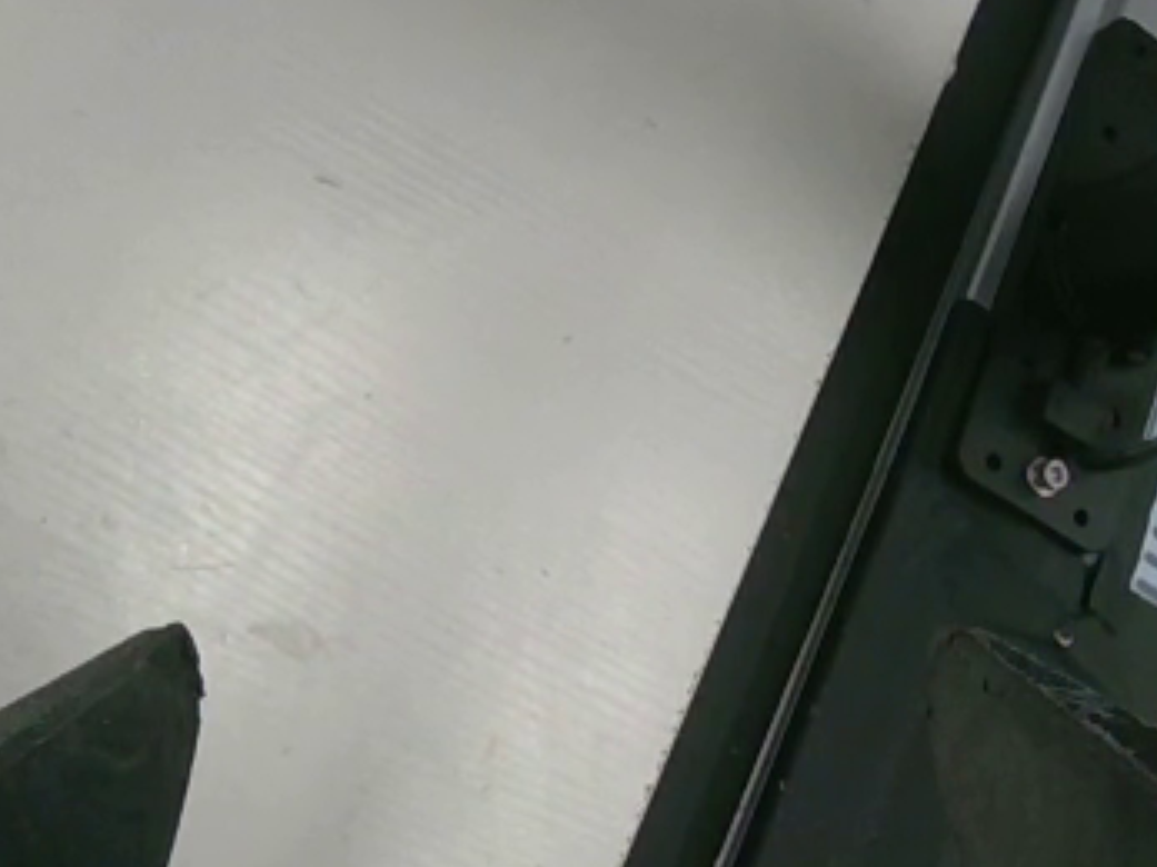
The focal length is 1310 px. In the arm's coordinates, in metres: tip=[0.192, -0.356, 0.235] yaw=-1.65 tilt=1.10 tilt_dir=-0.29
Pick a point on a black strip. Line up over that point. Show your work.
Black strip: pixel (835, 788)
Going straight down, the gripper lands at: (263, 700)
Offset right in the picture ≈ 0.176 m
Offset up in the picture ≈ -0.026 m
Picture right, in the arm's axes = (cos(yaw), sin(yaw)) = (cos(-1.65), sin(-1.65)) = (-0.079, -0.997)
Picture up, in the arm's axes = (-sin(yaw), cos(yaw)) = (0.997, -0.079)
Move = offset right × picture right + offset up × picture up = 0.176 × (-0.079, -0.997) + (-0.026) × (0.997, -0.079) = (-0.040, -0.173) m
Goal = tip + move = (0.192, -0.356) + (-0.040, -0.173) = (0.152, -0.529) m
Length of the move = √((-0.040)² + (-0.173)²) = 0.178 m
Already lined up (within 0.02 m)? 0.178 ≥ 0.02, so no
